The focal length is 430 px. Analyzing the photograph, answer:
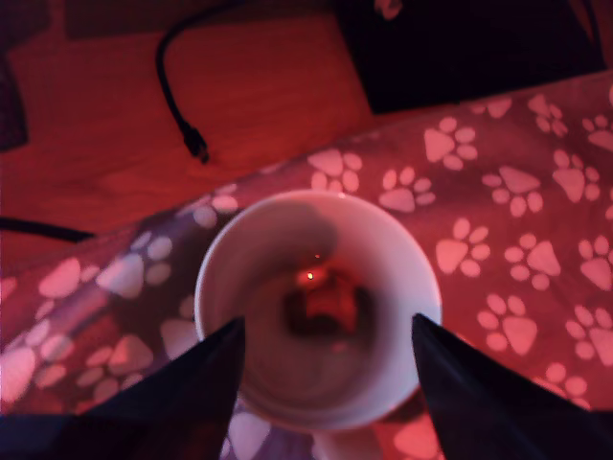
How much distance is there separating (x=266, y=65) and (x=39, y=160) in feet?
0.471

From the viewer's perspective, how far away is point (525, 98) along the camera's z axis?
0.870 feet

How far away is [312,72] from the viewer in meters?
0.281

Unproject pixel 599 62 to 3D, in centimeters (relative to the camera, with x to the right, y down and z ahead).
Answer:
(20.3, -12.0, 30.2)

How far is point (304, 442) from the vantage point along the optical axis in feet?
0.639

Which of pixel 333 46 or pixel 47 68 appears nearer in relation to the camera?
pixel 47 68

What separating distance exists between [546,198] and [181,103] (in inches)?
8.58

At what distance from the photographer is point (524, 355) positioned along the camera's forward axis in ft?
0.732

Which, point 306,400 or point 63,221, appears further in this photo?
point 63,221

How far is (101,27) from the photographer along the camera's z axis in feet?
0.903

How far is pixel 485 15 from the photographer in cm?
30.4

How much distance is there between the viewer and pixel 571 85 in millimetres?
277

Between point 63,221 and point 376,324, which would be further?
point 63,221

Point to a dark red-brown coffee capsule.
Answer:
(324,308)

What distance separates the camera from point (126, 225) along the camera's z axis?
0.734ft

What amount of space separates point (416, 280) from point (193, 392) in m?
0.091

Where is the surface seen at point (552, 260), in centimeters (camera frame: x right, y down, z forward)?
(13.7, 1.5, 24.6)

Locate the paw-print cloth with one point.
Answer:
(517, 210)

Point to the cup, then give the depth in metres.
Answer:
(249, 259), 0.173 metres

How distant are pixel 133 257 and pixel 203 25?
178 millimetres

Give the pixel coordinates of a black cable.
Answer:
(194, 142)
